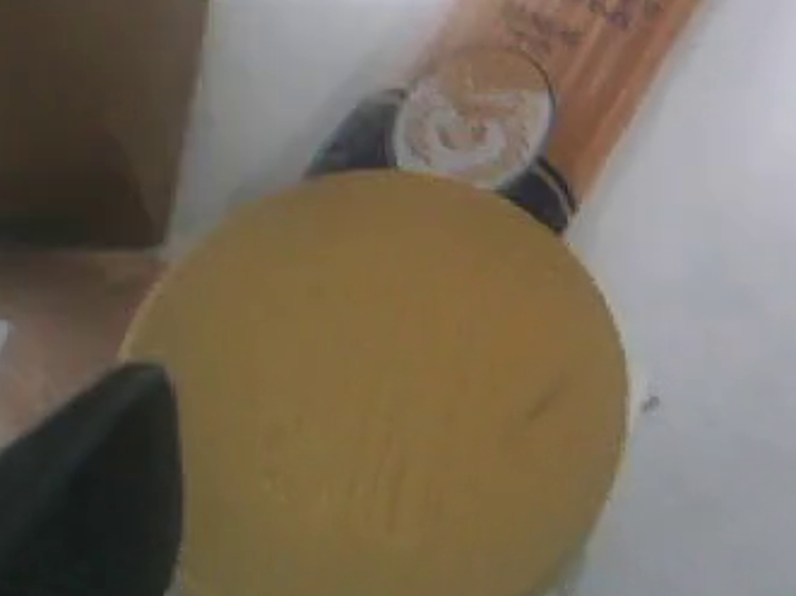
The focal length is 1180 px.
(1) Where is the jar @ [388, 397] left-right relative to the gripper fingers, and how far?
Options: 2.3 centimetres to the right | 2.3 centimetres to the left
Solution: 2.3 centimetres to the left
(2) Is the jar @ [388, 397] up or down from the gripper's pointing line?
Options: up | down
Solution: down
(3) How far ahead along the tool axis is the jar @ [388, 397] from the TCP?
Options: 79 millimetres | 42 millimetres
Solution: 79 millimetres
